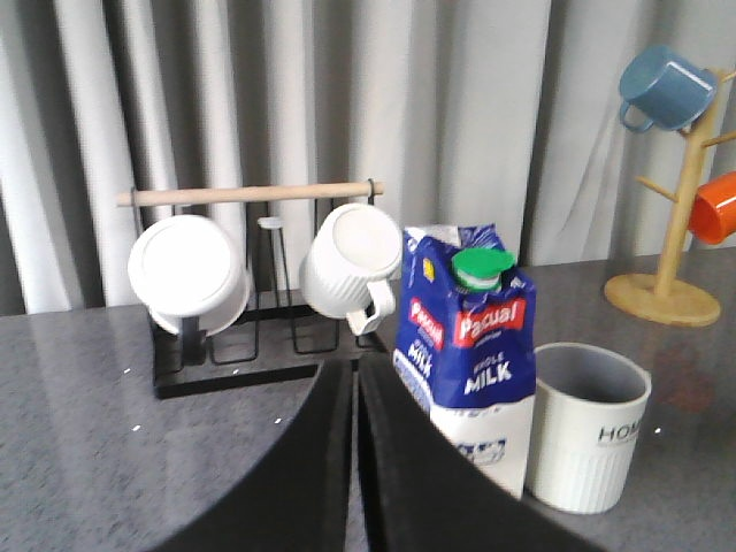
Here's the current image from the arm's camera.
Between the cup @ x=593, y=391 and the green cap, the greater distance from the camera belongs to the cup.
The true width of the green cap is 3 cm.
